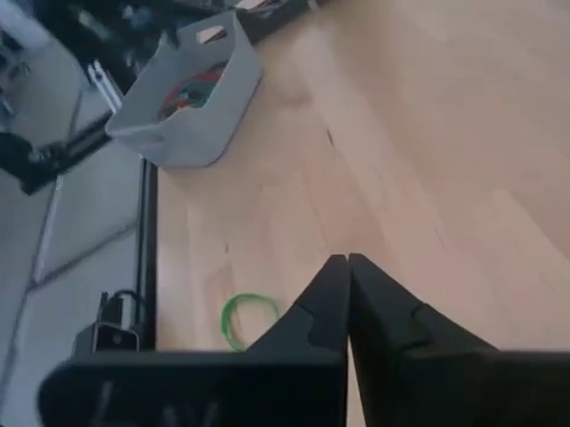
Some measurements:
Taking depth into account, the spot at (x=502, y=166) and the spot at (x=521, y=306) are 0.11 m apart.
Between the spot at (x=118, y=72) and the spot at (x=502, y=166), the one that comes first in depth is the spot at (x=502, y=166).
The photo places the spot at (x=272, y=65) at a depth of 0.54 m.
The distance between the lens and the spot at (x=83, y=249) is 2.14 m.
Seen from the camera, the spot at (x=122, y=268) lies at a depth of 0.46 m.
